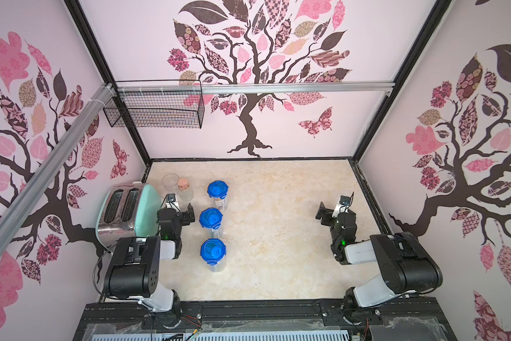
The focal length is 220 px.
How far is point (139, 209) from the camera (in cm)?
82.0
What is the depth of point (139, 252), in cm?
52.6
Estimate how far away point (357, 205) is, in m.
1.049
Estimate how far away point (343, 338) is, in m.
0.714
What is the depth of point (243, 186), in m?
1.116
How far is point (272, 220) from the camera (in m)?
1.001
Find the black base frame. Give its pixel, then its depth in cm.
(315, 315), 76.4 cm
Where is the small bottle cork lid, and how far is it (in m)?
(183, 184), 0.991 m
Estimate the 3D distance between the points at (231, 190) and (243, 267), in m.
0.387
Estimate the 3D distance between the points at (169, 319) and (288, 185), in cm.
75.9
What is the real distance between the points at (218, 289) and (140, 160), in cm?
80.8
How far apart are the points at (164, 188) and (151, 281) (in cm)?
61.0
